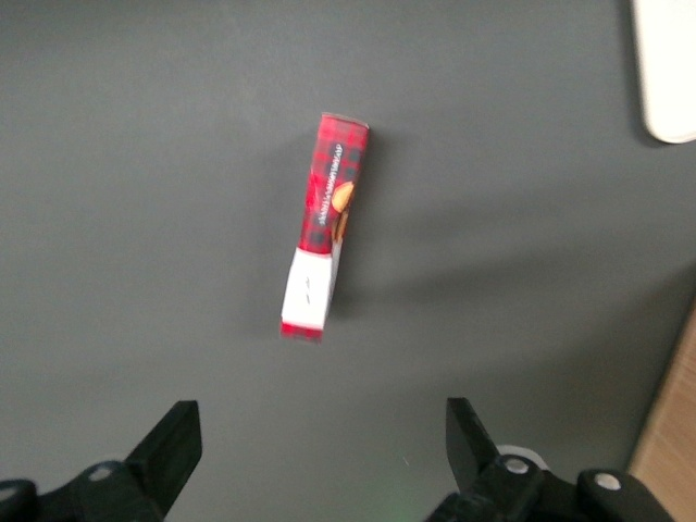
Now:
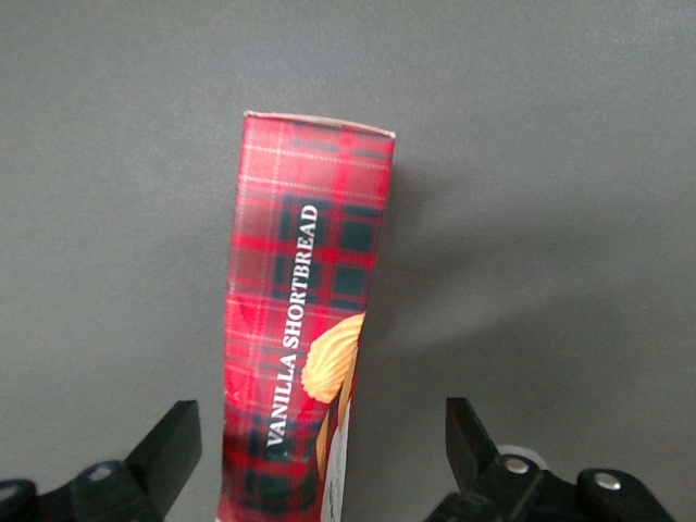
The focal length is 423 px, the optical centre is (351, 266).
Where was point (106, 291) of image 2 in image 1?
[228, 176]
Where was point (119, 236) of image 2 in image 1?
[238, 149]
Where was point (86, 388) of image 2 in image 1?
[213, 224]
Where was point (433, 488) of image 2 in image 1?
[375, 288]
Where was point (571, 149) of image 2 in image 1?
[454, 131]
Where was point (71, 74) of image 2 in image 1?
[223, 68]
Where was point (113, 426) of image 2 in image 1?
[224, 244]
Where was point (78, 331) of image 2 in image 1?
[212, 194]
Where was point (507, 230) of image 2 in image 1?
[421, 166]
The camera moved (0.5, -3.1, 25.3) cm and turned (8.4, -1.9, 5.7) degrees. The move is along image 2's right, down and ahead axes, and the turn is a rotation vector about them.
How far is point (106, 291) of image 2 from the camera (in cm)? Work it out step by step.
In image 1: (228, 176)
Lens distortion: small
Without the rotation = (228, 176) rotated by (-8.4, 1.9, -5.7) degrees = (240, 251)
Disparity in x = 240 - 106 = 134 px
Pixels from centre = 240 - 351 = -111 px
Depth = (focal length * move right - pixels from centre * move ahead) / disparity = (423 * 0.5 - (-111) * 25.3) / 134 = (211.5 - (-2808.3)) / 134 = 3019.8 / 134 = 22.5 cm
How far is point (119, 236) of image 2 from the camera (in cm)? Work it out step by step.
In image 1: (238, 149)
Lens distortion: small
Without the rotation = (238, 149) rotated by (-8.4, 1.9, -5.7) degrees = (248, 225)
Disparity in x = 248 - 119 = 129 px
Pixels from centre = 248 - 351 = -103 px
Depth = (focal length * move right - pixels from centre * move ahead) / disparity = (423 * 0.5 - (-103) * 25.3) / 129 = (211.5 - (-2605.9)) / 129 = 2817.4 / 129 = 21.8 cm
